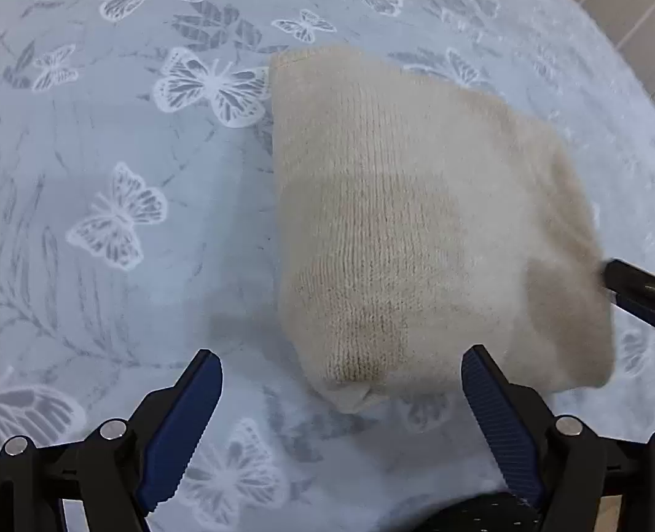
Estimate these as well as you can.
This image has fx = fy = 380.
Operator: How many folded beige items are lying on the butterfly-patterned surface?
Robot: Just one
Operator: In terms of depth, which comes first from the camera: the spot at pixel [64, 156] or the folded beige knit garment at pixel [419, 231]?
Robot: the folded beige knit garment
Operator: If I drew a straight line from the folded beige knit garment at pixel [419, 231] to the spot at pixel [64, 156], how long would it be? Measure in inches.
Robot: 10.4 in
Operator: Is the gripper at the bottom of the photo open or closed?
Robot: The gripper is open.
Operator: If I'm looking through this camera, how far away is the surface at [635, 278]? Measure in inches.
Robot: 6.5 in
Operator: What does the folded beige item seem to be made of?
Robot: It seems to be made of knitted fabric.
